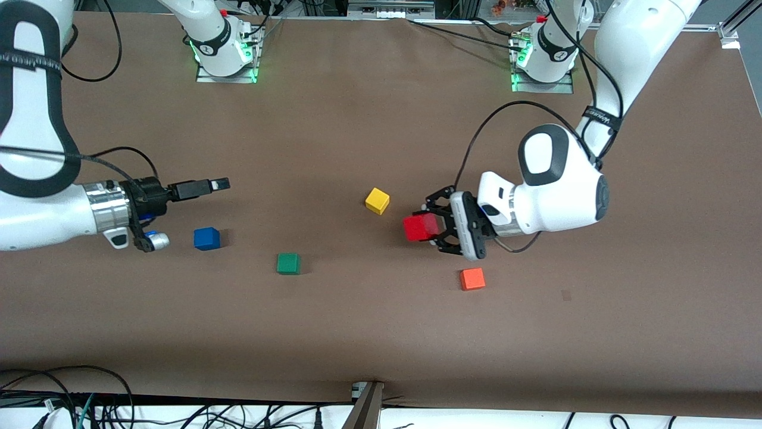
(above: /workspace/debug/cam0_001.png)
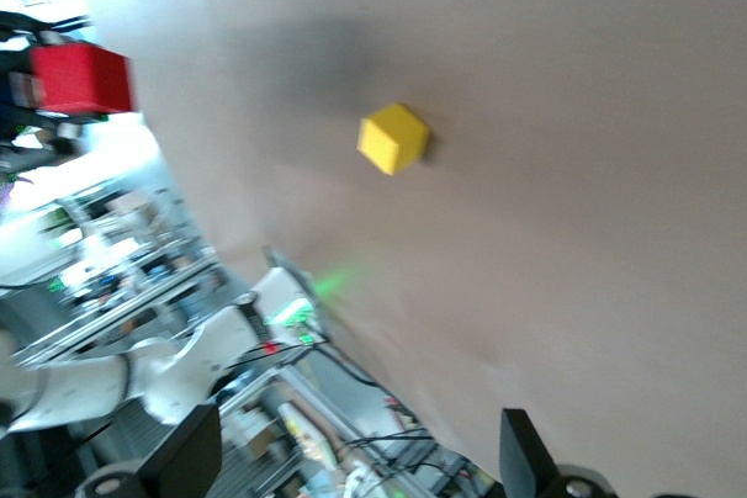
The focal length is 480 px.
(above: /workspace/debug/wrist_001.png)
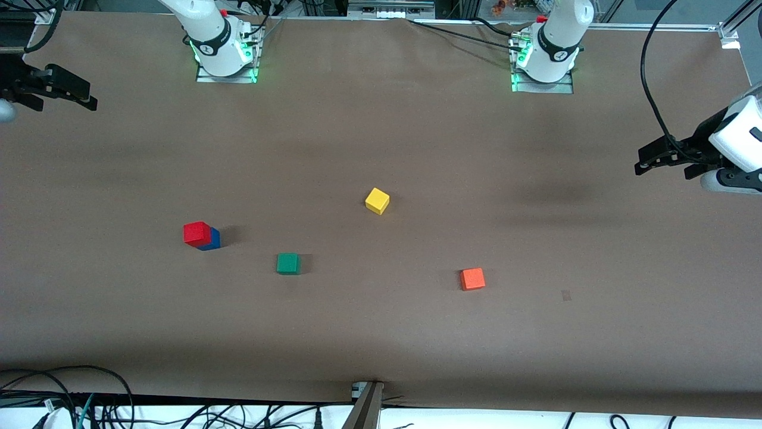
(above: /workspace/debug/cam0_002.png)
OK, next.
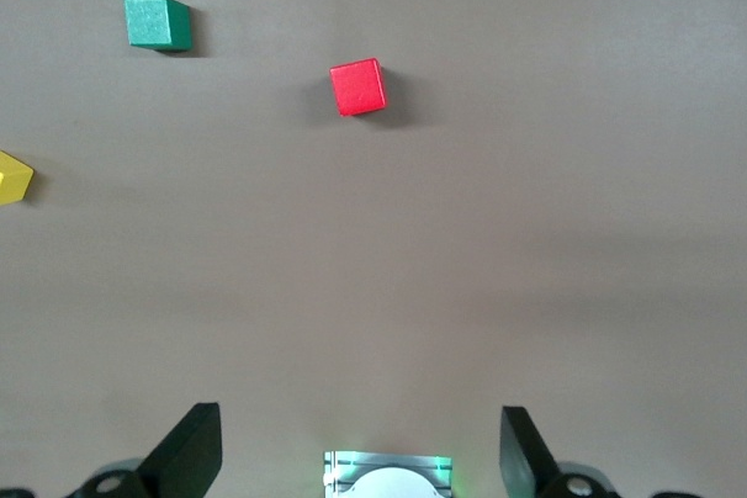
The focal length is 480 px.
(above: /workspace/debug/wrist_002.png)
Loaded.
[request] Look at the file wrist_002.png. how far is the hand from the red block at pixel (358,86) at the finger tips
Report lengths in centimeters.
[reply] 41.6
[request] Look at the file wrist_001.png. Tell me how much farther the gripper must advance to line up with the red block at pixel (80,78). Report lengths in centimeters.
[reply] 22.0
